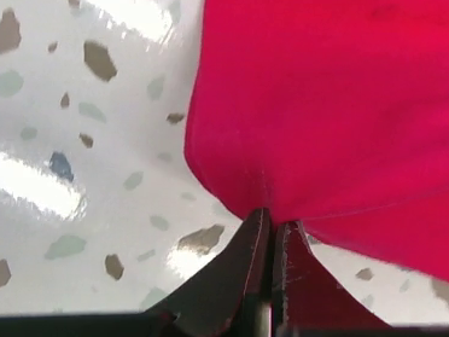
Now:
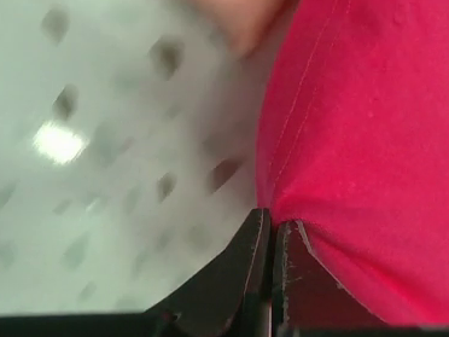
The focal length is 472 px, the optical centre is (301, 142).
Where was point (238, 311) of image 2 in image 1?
on the gripper
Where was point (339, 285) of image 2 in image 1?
on the gripper
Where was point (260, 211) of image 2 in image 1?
on the gripper
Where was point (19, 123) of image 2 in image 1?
out of view
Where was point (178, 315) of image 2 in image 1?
on the gripper
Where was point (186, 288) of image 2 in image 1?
on the gripper
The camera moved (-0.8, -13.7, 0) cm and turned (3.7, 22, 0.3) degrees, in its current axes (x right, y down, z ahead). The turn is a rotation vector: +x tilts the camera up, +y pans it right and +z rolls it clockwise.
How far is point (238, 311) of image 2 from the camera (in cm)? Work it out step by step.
Same point in image 1: it moves with the camera, so can't triangulate
Depth: about 7.5 cm
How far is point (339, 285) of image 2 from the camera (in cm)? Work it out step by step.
Same point in image 1: it moves with the camera, so can't triangulate
Depth: about 8.6 cm
